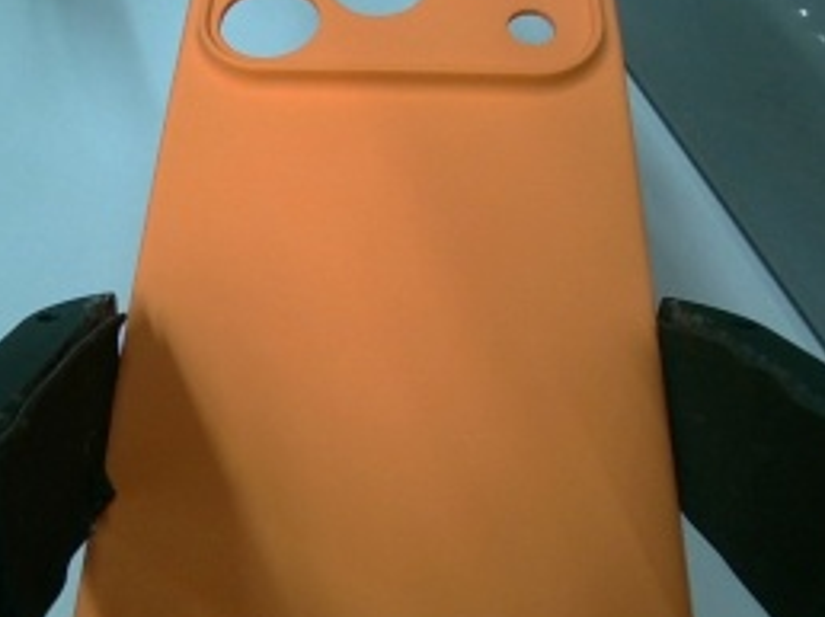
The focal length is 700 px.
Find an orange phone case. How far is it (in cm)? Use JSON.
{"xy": [391, 455], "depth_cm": 7.9}
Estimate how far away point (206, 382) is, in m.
0.08
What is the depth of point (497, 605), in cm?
7.2
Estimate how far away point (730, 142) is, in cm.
17.4
